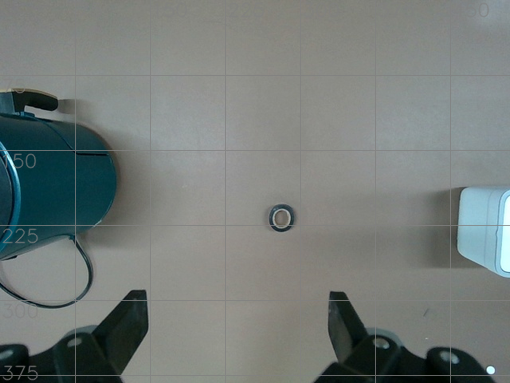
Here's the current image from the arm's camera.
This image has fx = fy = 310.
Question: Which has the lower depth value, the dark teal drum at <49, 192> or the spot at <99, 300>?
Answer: the dark teal drum at <49, 192>

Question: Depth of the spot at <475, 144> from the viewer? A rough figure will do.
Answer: about 60 centimeters

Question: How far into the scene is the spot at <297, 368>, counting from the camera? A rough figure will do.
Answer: about 66 centimeters

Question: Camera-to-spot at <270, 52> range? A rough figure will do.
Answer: about 60 centimeters

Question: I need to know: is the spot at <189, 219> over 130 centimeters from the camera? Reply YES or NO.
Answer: NO

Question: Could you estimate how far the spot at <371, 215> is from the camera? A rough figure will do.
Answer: about 62 centimeters

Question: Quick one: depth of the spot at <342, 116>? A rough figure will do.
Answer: about 61 centimeters

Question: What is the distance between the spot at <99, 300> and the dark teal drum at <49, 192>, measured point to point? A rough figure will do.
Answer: about 32 centimeters

